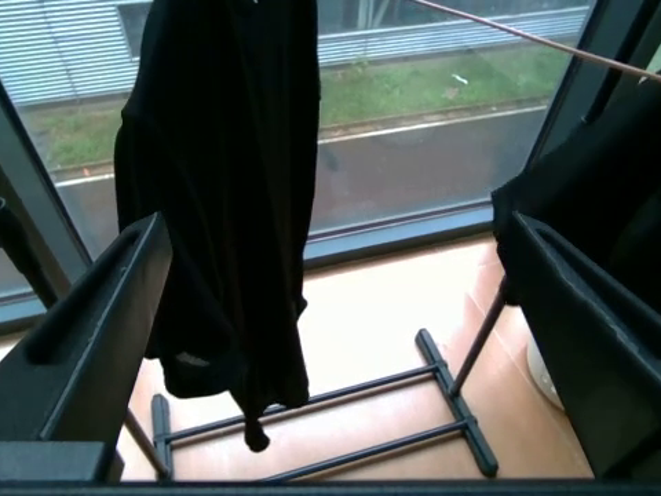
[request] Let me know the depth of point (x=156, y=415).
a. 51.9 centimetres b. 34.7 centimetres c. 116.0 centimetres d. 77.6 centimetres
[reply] c
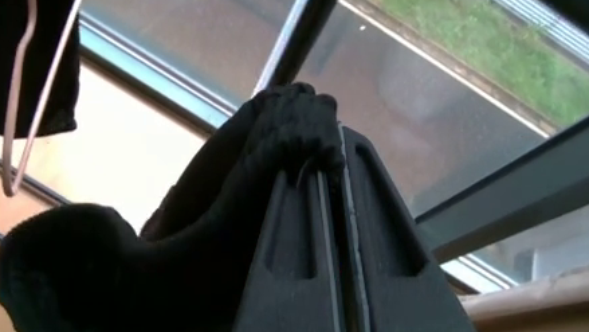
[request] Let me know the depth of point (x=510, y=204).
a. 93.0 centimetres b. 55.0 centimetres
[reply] a
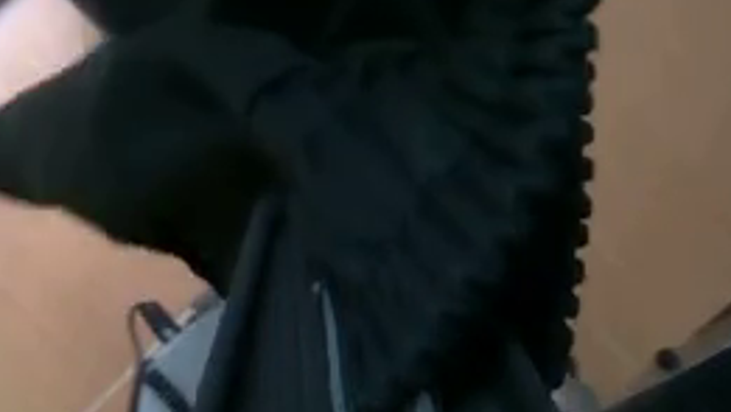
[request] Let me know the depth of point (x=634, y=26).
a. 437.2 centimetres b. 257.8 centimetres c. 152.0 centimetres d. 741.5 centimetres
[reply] c
